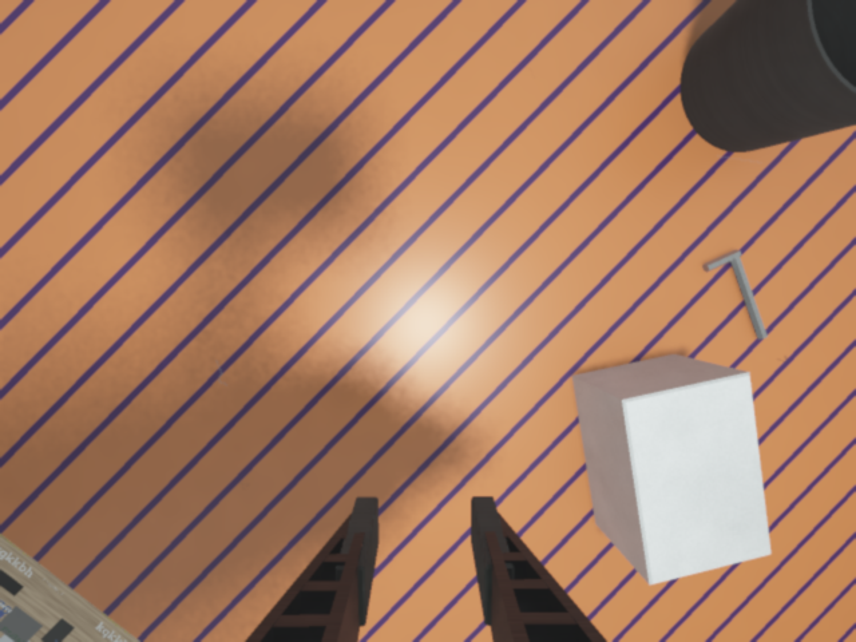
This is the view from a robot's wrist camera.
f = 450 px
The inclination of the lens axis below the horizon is 83°.
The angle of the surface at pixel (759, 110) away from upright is 5°.
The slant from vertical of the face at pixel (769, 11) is 4°.
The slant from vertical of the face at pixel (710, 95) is 5°.
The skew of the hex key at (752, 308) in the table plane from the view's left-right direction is 66°.
